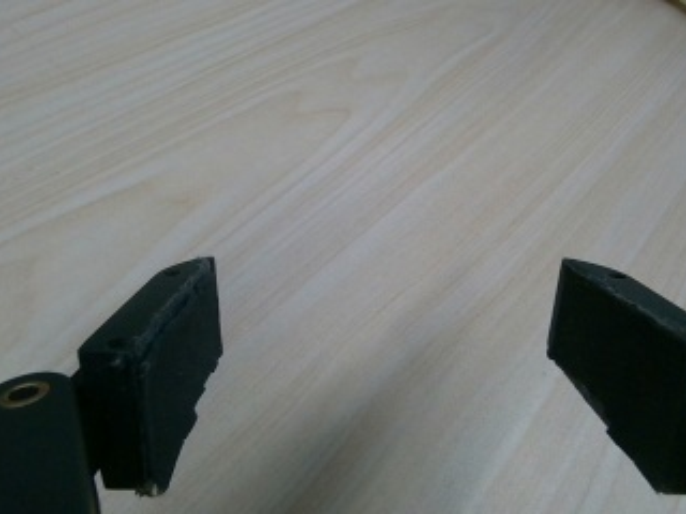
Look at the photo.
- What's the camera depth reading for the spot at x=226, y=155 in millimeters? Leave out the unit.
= 183
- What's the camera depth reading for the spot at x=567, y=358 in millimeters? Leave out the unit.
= 95
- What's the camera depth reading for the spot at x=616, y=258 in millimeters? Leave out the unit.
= 184
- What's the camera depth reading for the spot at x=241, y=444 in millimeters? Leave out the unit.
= 131
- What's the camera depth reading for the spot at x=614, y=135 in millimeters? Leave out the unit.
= 223
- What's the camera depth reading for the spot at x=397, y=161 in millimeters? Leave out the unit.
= 194
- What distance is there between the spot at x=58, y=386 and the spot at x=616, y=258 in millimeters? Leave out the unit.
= 191
